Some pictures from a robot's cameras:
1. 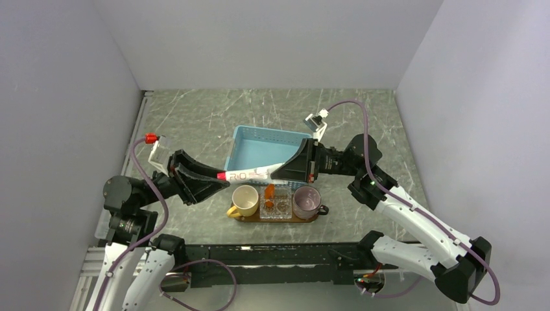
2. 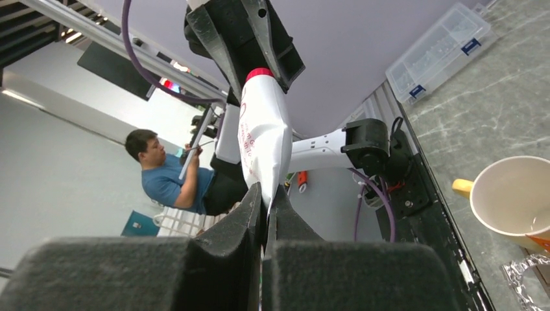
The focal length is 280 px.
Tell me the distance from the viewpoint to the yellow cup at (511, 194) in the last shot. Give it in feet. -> Estimated at 1.0 ft.
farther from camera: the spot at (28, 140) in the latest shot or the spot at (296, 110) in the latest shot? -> I'd go with the spot at (28, 140) in the latest shot.
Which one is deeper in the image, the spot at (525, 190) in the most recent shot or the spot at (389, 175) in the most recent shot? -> My answer is the spot at (389, 175) in the most recent shot.
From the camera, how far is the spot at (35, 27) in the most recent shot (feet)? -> About 10.4 ft from the camera.
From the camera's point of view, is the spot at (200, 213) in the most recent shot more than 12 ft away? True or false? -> False.
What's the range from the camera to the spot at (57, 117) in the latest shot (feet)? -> Roughly 10.1 ft.
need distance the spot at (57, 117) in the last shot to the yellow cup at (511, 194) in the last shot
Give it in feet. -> Straight line: 12.8 ft.
